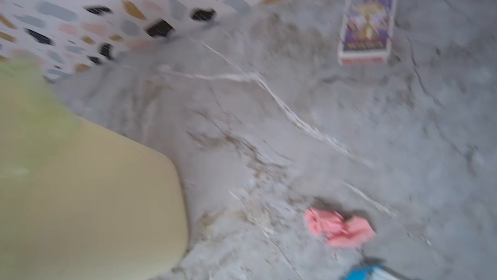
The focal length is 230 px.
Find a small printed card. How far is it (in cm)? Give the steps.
Pixel: (368, 23)
Edges: (343, 21), (392, 28)
Size in pixels = sqrt((392 - 343)**2 + (28 - 21)**2) = 49 px
Real size ~ 6.0 cm
Depth = focal length * real size / size in pixels = 230 * 6.0 / 49 = 28.2 cm
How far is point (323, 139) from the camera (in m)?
0.307
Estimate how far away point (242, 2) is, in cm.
40.5
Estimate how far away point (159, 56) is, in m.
0.449
